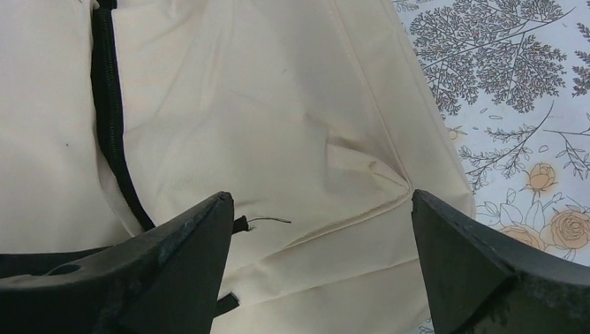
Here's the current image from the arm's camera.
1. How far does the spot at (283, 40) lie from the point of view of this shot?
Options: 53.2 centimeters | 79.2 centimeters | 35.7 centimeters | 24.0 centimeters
24.0 centimeters
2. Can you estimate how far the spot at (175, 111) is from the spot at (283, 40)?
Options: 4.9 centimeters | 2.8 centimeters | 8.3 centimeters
8.3 centimeters
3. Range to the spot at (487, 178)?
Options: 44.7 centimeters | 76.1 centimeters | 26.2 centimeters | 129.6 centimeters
26.2 centimeters
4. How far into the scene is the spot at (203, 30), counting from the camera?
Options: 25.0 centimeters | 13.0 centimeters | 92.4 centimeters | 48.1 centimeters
25.0 centimeters
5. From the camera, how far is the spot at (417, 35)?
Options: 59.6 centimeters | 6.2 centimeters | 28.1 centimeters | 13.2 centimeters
28.1 centimeters
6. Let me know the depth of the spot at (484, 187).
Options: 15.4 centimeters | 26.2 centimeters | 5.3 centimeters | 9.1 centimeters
26.2 centimeters
